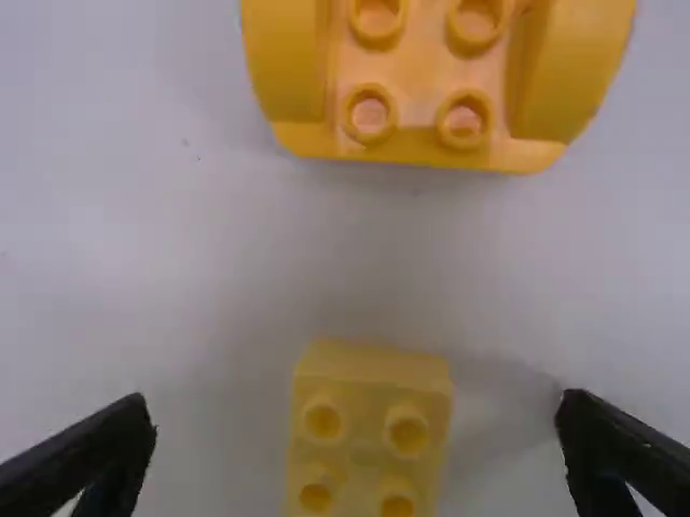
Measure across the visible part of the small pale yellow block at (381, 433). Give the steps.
Actual size ~ 3.1 cm
Endpoints: (290, 427), (449, 439)
Apparent size = sqrt((449 - 290)**2 + (439 - 427)**2) = 159 px
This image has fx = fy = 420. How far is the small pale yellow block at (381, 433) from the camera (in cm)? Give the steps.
Distance from the camera = focal length * actual size / apparent size = 420 * 3.1 / 159 = 8.2 cm
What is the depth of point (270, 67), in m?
0.065
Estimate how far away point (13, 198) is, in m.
0.105
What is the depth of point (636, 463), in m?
0.069
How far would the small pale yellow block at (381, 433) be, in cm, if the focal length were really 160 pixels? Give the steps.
Distance from the camera = focal length * actual size / apparent size = 160 * 3.1 / 159 = 3.1 cm
